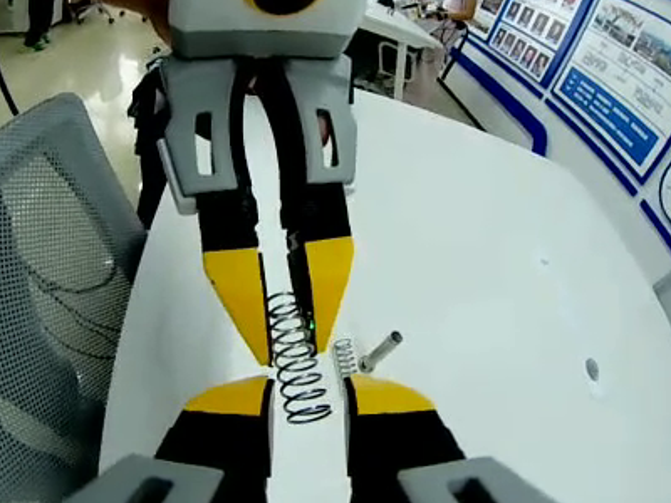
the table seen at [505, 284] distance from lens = 469 mm
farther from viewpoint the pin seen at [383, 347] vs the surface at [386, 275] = the surface at [386, 275]
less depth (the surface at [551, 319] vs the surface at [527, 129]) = the surface at [551, 319]
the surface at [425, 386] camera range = 320 mm
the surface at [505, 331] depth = 406 mm
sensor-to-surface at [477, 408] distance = 320 mm
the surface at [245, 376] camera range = 270 mm
